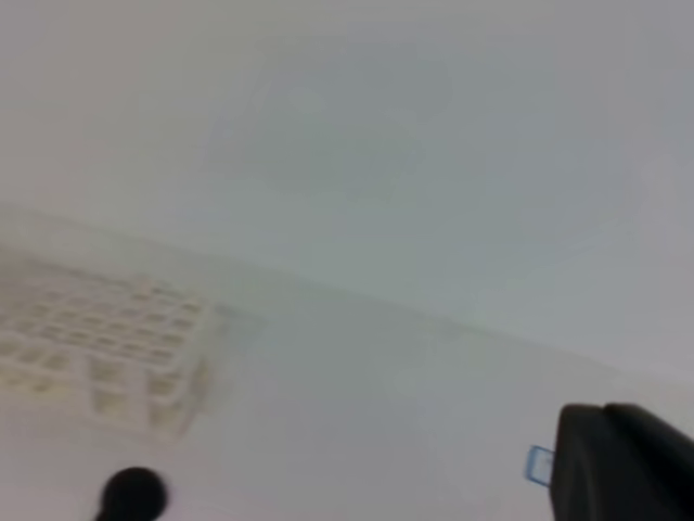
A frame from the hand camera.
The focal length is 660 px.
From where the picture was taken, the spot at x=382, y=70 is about 516 mm away.
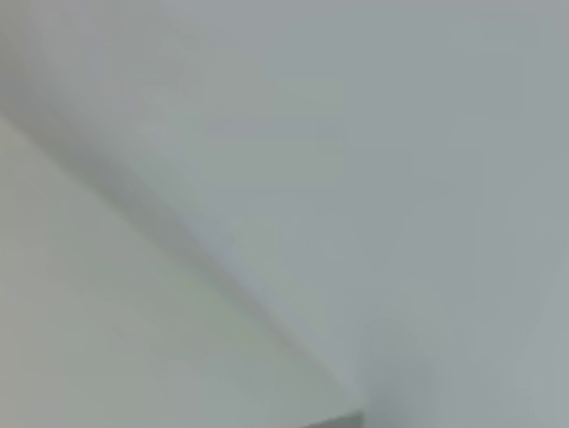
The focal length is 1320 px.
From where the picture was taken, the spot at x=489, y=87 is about 680 mm away.
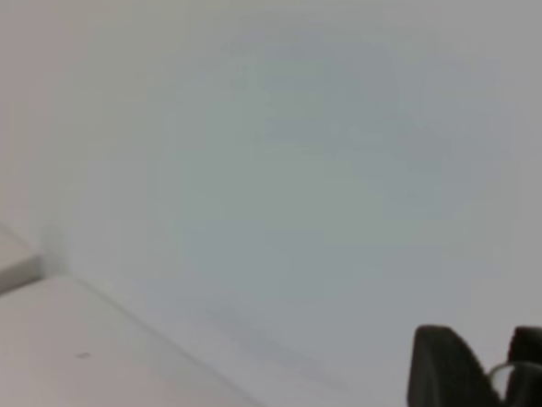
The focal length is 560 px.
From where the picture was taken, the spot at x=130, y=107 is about 541 mm away.
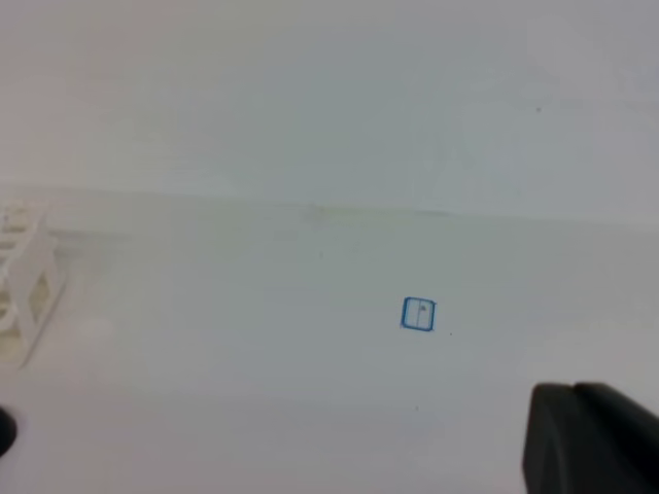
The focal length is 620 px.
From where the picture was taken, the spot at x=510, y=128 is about 496 mm away.
